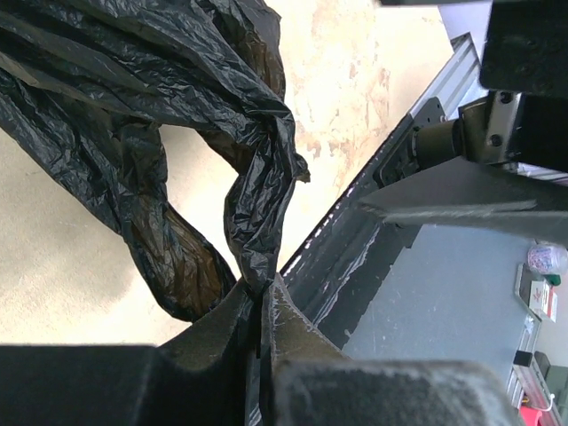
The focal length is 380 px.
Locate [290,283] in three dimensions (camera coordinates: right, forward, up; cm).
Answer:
(0.6, 36.0, -6.7)

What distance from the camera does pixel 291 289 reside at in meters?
0.359

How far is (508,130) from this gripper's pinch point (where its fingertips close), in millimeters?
130

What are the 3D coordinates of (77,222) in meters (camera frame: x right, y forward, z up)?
(-0.134, 0.245, -0.006)

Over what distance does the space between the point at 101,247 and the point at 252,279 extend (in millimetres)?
175

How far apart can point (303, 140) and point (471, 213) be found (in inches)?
10.61

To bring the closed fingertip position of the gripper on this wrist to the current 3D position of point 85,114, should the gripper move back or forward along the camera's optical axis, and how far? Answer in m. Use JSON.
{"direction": "forward", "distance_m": 0.044}

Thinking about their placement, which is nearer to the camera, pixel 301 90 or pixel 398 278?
pixel 301 90

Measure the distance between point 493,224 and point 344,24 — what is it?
380mm

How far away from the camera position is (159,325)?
27.7cm

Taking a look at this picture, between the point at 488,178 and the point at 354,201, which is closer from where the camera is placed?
the point at 488,178

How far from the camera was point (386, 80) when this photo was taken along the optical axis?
49.4 cm

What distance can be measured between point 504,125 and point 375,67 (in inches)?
13.33

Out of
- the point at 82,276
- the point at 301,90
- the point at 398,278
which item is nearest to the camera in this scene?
the point at 82,276

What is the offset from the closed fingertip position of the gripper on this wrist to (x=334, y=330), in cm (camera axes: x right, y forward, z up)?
(5.9, 23.9, -9.3)

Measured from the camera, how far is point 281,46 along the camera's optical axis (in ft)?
1.227

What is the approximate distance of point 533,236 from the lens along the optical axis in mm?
137

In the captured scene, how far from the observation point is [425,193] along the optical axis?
0.140 metres

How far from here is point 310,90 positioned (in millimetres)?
397

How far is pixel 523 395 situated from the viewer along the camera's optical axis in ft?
2.375

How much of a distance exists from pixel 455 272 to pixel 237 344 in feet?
1.844

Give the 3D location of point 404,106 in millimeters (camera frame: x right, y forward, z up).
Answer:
(164, 519, 145)

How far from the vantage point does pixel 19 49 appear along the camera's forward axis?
174 millimetres

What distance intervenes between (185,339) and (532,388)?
0.860 meters

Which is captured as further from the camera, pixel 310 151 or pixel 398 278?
pixel 398 278

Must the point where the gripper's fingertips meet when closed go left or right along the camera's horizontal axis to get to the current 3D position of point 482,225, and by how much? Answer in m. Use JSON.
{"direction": "right", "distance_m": 0.079}

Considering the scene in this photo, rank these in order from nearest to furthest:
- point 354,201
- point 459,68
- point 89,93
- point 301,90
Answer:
point 89,93
point 301,90
point 354,201
point 459,68
